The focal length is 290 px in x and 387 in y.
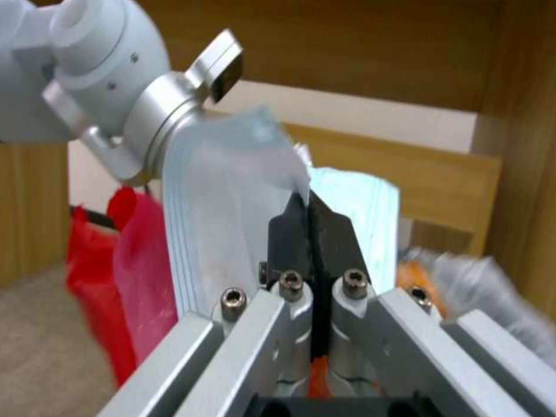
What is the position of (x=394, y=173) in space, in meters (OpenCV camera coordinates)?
(0.190, -0.043, 0.465)

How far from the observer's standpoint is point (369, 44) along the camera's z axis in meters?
0.758

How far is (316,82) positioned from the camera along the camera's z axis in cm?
81.3

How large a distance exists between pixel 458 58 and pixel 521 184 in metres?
0.313

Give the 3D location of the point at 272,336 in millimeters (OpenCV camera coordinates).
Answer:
(-1, 25, 76)

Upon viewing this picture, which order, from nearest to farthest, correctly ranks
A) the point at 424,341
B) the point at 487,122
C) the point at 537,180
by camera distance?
the point at 424,341 → the point at 537,180 → the point at 487,122

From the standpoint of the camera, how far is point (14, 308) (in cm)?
81.3

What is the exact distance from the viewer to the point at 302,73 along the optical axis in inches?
32.04

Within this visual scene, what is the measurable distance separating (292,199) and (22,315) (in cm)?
100.0

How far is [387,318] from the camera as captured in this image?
7.6cm

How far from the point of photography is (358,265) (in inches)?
3.99

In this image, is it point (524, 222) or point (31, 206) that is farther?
point (31, 206)

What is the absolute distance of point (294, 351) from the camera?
0.298 ft

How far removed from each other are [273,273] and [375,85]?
77.7 cm

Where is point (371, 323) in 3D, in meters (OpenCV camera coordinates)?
(0.027, 0.025, 0.082)

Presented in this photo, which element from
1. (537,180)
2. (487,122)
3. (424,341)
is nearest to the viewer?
(424,341)

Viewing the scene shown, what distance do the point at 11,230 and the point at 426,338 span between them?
1169 mm

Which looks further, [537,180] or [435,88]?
[435,88]

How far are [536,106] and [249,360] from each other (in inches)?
26.59

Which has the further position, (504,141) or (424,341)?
(504,141)

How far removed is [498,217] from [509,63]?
0.254 m

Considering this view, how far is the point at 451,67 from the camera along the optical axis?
72.7 cm

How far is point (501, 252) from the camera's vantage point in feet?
1.865
